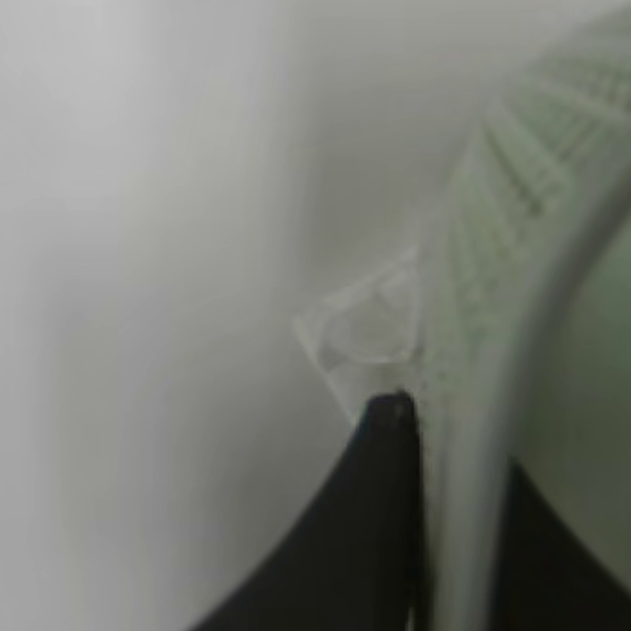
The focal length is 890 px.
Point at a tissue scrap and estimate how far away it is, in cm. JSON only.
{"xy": [360, 340], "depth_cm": 18.2}
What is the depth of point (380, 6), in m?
0.17
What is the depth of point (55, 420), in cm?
18.7
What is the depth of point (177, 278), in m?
0.18
